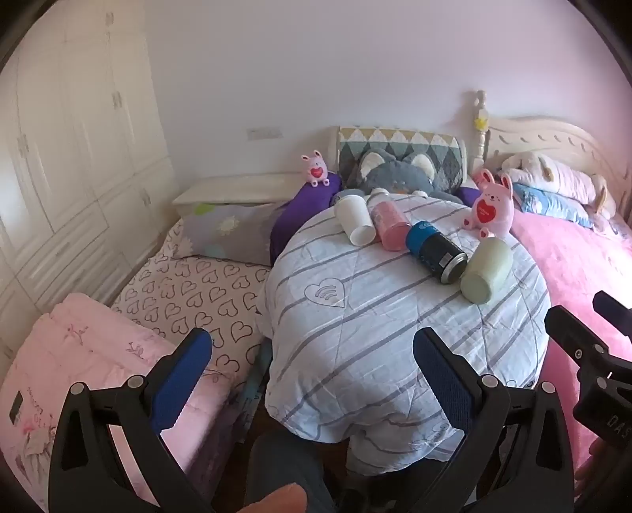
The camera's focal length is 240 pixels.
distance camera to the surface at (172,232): 1404 millimeters
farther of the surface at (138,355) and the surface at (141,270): the surface at (141,270)
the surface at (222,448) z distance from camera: 549 millimeters
